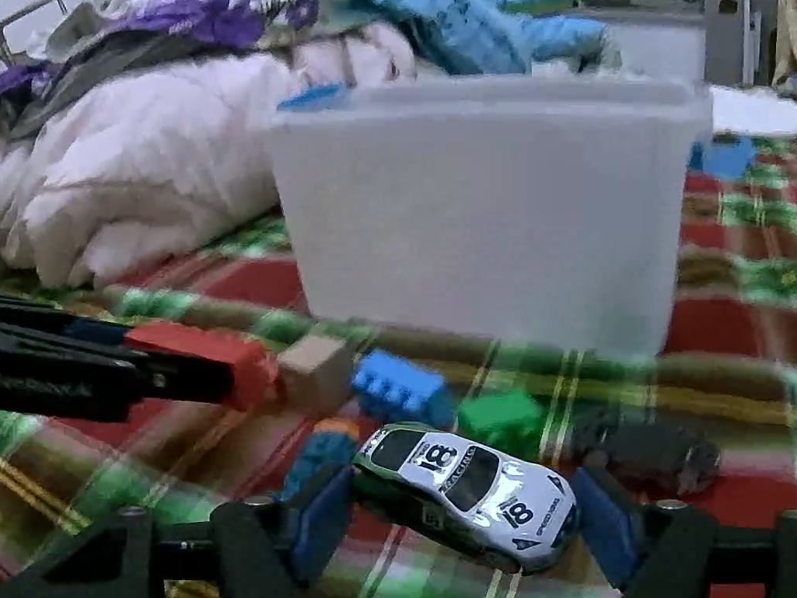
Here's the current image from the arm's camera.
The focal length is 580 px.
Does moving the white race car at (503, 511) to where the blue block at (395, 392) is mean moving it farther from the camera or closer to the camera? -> farther
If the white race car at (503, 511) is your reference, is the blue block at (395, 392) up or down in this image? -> up
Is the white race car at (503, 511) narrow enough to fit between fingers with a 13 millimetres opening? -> no
